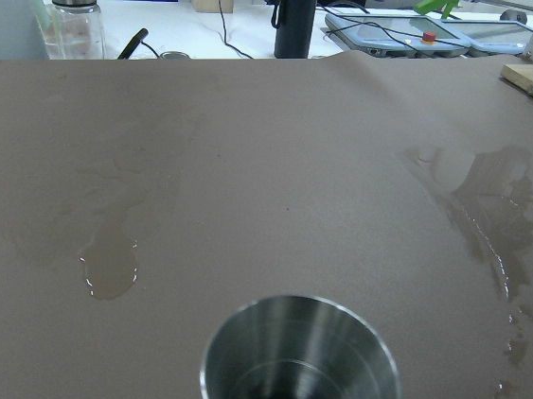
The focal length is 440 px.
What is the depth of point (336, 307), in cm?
12.0
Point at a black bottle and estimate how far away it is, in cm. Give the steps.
Pixel: (293, 14)
Edges: (276, 29), (311, 29)
Size in the image = 311 - 276 = 35 px
True size ≈ 6.8 cm
Distance from the camera = focal length * true size / size in the image = 440 * 6.8 / 35 = 85.5 cm
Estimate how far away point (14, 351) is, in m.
0.23
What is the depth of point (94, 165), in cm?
36.2
